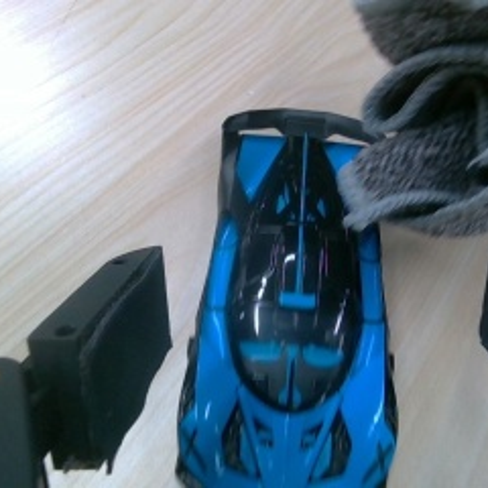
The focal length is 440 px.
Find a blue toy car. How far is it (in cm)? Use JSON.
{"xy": [287, 411], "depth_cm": 13.3}
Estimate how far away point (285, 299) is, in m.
0.148
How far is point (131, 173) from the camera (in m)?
0.205
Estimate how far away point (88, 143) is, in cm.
21.2
